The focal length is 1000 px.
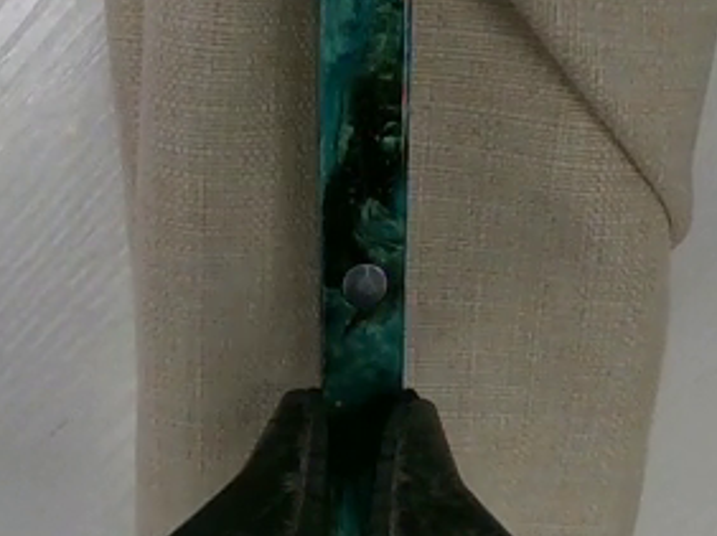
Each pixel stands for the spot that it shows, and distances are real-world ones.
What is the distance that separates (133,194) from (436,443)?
78 mm

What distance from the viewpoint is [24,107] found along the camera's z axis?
16.1cm

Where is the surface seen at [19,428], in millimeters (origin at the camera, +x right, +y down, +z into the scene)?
(-63, 30, 186)

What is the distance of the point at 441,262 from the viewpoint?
159 millimetres

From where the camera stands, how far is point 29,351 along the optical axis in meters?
0.180

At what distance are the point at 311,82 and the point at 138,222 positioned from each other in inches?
1.53

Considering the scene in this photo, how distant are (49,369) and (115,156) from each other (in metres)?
0.043

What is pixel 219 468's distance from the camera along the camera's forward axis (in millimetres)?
168

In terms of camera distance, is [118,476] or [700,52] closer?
[700,52]

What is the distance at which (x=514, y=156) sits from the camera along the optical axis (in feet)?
0.495

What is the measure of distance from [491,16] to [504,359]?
58mm

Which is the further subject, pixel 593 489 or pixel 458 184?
pixel 593 489

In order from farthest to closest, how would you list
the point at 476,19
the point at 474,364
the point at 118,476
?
1. the point at 118,476
2. the point at 474,364
3. the point at 476,19

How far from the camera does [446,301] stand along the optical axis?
16.2 cm

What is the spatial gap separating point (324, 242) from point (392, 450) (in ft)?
0.099

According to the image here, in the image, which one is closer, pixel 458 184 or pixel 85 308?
pixel 458 184

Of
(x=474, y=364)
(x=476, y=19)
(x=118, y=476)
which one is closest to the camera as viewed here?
(x=476, y=19)

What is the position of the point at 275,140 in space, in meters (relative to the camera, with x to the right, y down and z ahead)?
(-0.012, -0.018, 0.144)

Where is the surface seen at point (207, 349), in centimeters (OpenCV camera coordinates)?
(-2.4, 1.3, 16.2)

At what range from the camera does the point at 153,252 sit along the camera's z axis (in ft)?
0.518

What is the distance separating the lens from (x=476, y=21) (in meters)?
0.142

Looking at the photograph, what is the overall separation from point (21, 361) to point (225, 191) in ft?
0.192

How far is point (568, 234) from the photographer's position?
0.518 feet
